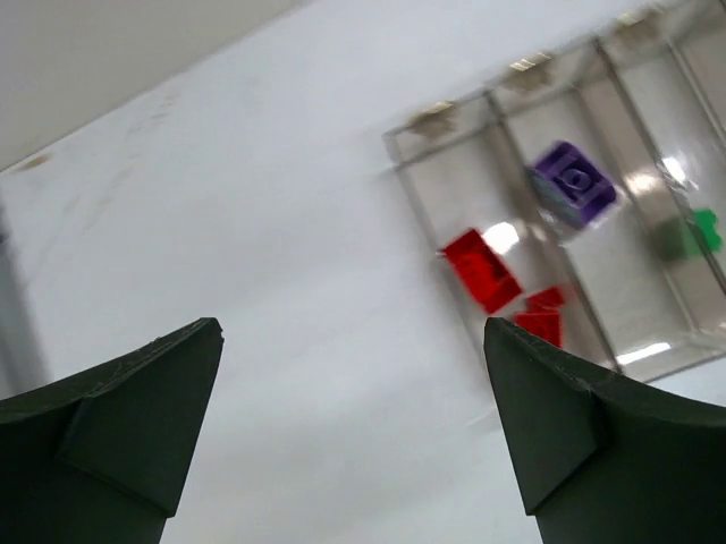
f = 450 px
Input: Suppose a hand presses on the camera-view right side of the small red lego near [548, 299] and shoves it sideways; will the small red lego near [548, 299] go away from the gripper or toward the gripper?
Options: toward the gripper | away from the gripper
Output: toward the gripper
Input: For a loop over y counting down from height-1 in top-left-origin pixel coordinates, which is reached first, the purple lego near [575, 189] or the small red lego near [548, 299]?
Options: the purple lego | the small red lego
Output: the small red lego
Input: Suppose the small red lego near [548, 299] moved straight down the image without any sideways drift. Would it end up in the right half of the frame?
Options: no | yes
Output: yes
